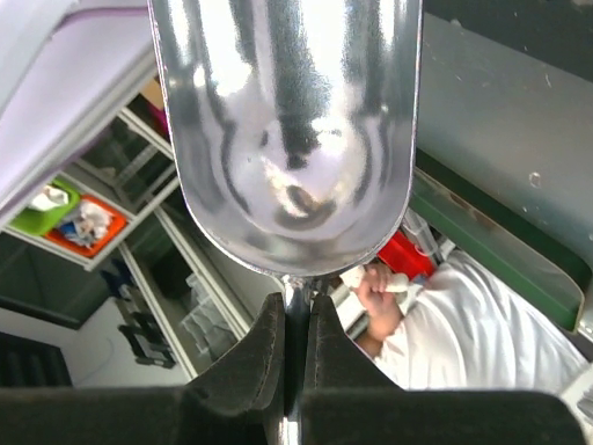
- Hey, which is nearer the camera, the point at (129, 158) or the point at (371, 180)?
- The point at (371, 180)
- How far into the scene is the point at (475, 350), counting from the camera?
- 81.6 cm
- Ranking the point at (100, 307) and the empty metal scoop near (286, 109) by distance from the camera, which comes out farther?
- The point at (100, 307)
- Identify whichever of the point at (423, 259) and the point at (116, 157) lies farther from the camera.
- The point at (116, 157)
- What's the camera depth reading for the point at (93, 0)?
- 68.5 cm
